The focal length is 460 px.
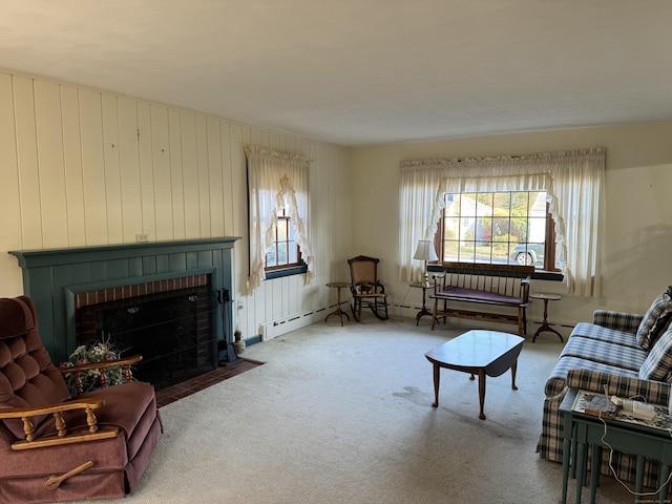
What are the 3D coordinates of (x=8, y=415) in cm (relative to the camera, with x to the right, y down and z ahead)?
(-165, 83, 233)

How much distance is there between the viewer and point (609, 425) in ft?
7.43

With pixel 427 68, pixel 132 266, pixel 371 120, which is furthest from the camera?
pixel 371 120

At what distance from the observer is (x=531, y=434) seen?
10.6ft

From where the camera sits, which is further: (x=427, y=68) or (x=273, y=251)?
(x=273, y=251)

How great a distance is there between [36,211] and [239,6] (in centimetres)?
230

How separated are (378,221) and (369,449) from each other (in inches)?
169

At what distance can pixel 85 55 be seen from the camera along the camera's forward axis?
2.86 meters

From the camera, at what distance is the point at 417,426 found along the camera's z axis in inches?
133

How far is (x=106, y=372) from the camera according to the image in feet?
11.2

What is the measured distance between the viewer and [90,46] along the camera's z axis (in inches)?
106

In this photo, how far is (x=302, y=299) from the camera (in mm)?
6230

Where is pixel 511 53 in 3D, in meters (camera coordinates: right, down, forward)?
(1.08, -1.22, 2.83)

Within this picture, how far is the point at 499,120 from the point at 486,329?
107 inches

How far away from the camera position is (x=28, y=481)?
96.6 inches

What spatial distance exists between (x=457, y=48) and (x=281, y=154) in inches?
124

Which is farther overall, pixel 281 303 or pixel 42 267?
pixel 281 303

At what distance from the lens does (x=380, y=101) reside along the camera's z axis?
405 centimetres

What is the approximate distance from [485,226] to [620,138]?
6.01 feet

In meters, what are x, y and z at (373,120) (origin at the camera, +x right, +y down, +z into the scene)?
(0.39, -1.39, 4.88)

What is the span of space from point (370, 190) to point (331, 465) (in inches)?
186

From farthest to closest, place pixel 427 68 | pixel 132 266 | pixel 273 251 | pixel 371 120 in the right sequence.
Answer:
pixel 273 251 > pixel 371 120 > pixel 132 266 > pixel 427 68

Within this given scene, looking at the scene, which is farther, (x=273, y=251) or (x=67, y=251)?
(x=273, y=251)
